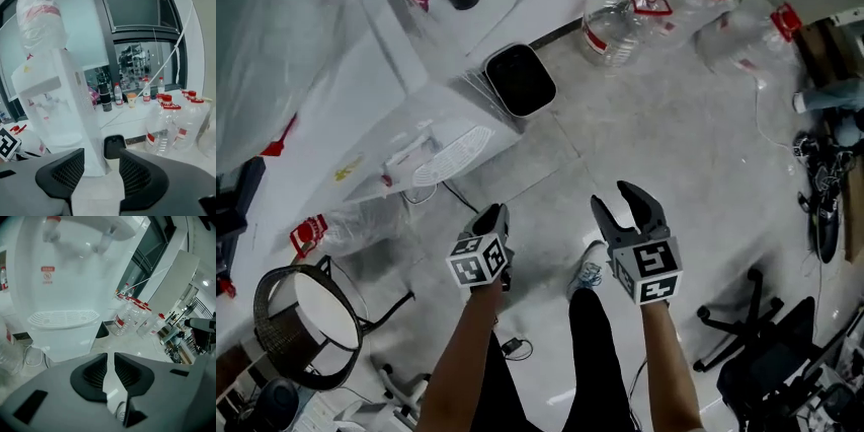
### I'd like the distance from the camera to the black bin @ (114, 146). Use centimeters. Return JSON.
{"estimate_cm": 68.2}

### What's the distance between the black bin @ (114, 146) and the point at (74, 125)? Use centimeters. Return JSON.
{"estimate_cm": 45.1}

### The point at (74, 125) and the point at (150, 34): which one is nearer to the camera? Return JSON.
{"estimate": "point at (74, 125)"}

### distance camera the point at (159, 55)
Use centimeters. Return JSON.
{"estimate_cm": 88.6}

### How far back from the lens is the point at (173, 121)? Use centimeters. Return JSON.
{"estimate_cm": 46.4}

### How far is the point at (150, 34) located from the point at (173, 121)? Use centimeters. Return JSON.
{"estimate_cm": 85.0}

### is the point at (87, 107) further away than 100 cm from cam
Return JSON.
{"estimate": false}

